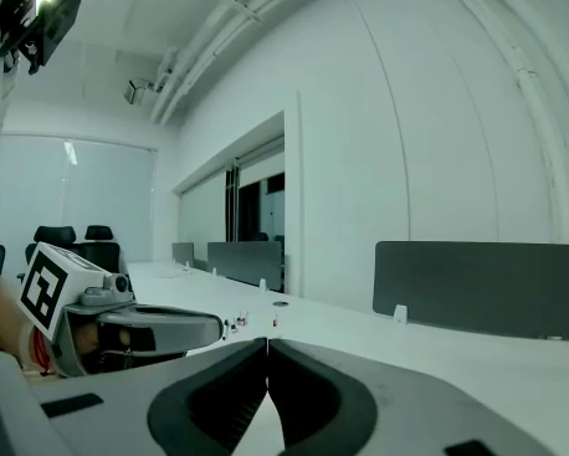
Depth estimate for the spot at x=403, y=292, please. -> The distance between the lens and the spot at x=403, y=292 is 519 millimetres.
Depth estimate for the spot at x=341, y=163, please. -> The distance between the lens and the spot at x=341, y=163 is 833 millimetres.
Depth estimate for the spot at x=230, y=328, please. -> The distance between the lens and the spot at x=230, y=328 is 496 millimetres.
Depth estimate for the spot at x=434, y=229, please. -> The distance between the lens and the spot at x=434, y=229 is 574 millimetres.
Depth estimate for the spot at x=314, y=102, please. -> The distance between the lens and the spot at x=314, y=102 is 943 millimetres.
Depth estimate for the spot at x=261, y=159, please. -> The distance between the lens and the spot at x=261, y=159 is 1495 millimetres.
